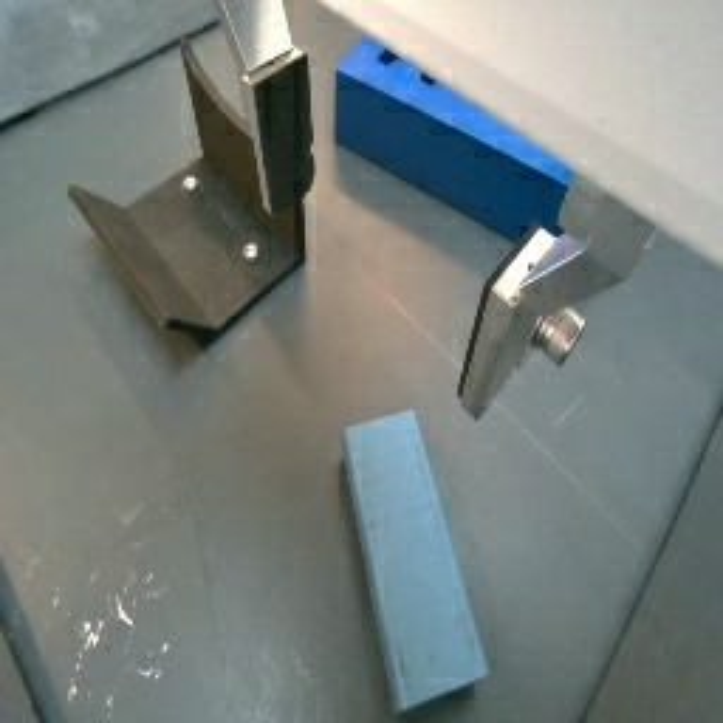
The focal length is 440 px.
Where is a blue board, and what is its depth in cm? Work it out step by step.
Position in the image: (430, 642)
Opposite edges: (368, 570), (453, 549)
Size in the image = √((453 - 368)² + (570 - 549)²) = 88 px
True size ≈ 4.1 cm
Distance from the camera = focal length · true size / size in the image = 440 · 4.1 / 88 = 20.5 cm
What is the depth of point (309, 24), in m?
0.47
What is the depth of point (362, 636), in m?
0.21
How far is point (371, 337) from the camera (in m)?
0.29
